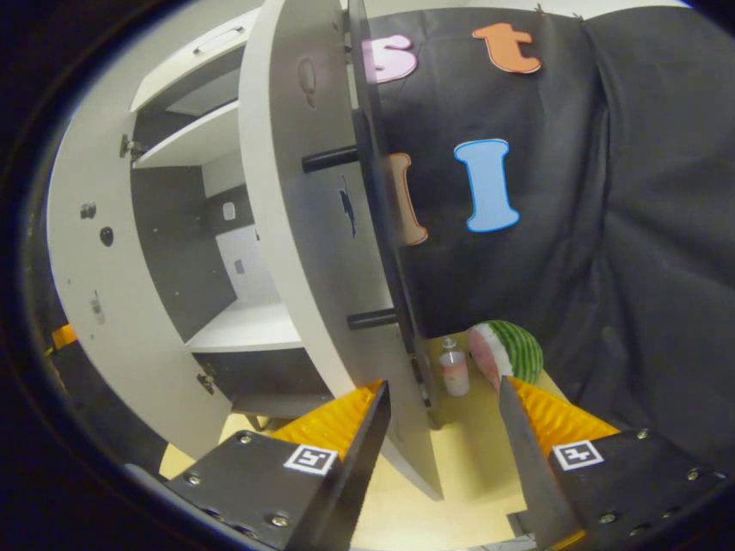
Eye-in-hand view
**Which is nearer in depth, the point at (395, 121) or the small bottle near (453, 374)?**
The small bottle near (453, 374)

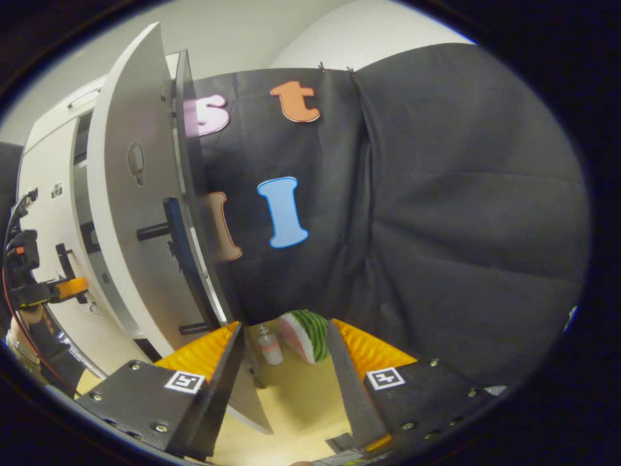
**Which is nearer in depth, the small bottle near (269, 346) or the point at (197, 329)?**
The point at (197, 329)

